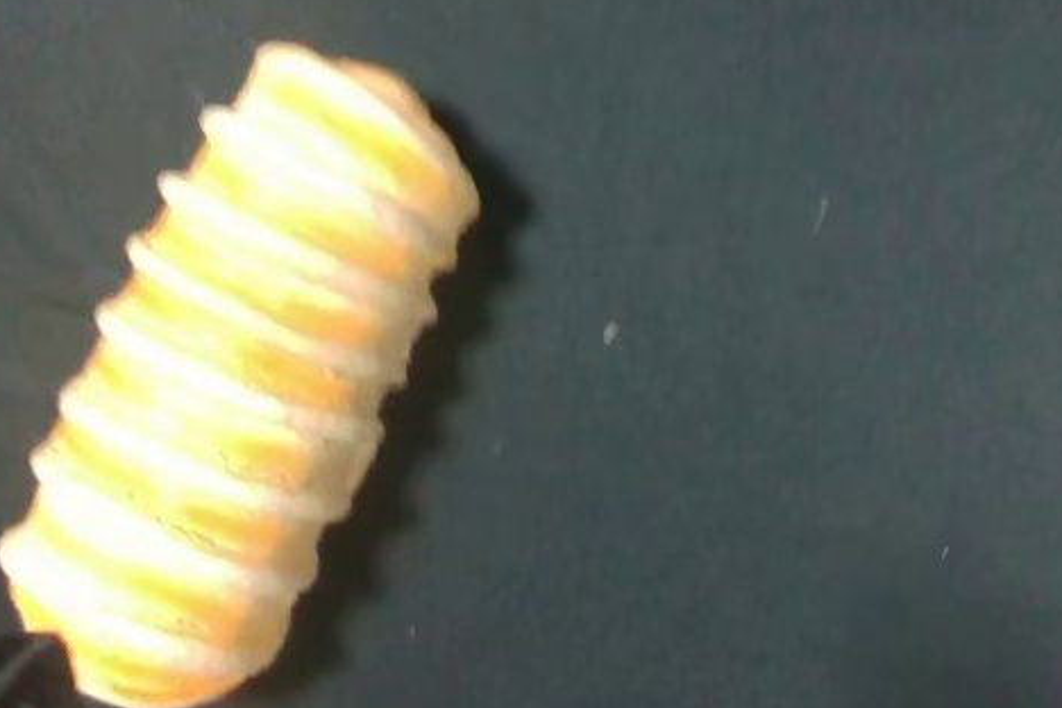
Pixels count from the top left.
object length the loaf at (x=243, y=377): 14 cm
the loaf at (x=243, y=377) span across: 6 cm
